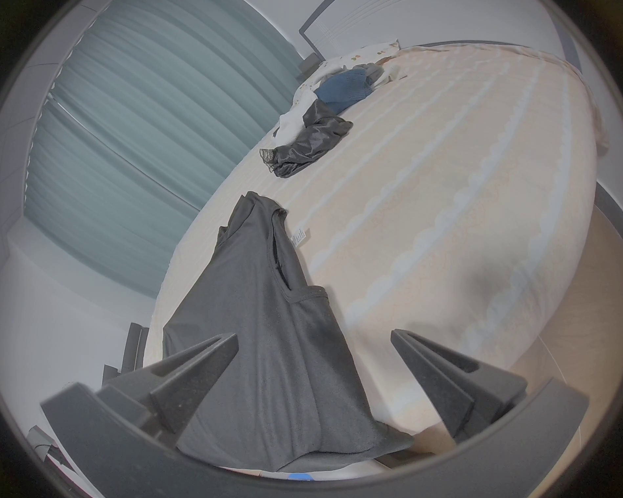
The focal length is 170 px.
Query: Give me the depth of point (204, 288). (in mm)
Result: Maybe 364 mm.
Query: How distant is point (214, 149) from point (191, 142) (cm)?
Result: approx 21.5 cm
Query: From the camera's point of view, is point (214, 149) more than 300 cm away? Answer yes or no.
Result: no
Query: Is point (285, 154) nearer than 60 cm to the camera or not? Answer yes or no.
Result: yes
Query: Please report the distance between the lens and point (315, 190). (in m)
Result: I'd estimate 0.273 m.
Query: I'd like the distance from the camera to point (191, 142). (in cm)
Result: 113.0 cm.
